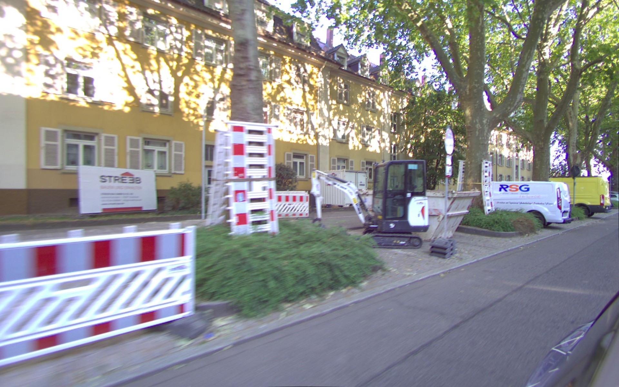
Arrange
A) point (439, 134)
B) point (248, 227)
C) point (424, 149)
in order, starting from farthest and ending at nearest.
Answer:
point (424, 149) → point (439, 134) → point (248, 227)

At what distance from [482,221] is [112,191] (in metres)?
14.4

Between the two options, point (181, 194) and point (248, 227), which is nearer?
point (248, 227)

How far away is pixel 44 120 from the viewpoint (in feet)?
42.2

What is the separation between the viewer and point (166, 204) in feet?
46.7

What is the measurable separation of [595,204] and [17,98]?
29.7 metres

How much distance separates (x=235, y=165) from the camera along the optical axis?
565cm

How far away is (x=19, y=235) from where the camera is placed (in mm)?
8957

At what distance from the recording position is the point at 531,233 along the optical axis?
36.5 ft

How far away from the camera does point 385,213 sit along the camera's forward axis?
27.8 feet

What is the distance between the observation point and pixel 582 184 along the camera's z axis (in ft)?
65.1

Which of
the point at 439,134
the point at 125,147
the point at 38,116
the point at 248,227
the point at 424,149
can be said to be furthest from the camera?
the point at 424,149

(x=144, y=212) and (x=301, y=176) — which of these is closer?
(x=144, y=212)

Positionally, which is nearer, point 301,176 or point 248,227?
point 248,227

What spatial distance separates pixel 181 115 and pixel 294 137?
7.32m

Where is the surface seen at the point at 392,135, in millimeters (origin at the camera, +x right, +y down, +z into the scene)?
(7872, -4722, 28882)

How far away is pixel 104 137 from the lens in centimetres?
1414

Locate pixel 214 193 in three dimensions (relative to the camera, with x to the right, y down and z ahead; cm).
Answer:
(-178, 7, 628)

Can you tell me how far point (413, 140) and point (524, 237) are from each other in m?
20.0

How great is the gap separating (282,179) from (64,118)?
1011 centimetres

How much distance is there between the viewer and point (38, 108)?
1274 centimetres

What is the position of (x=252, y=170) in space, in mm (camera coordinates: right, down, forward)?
(-3151, -1127, 19077)

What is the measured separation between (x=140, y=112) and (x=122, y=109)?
731mm
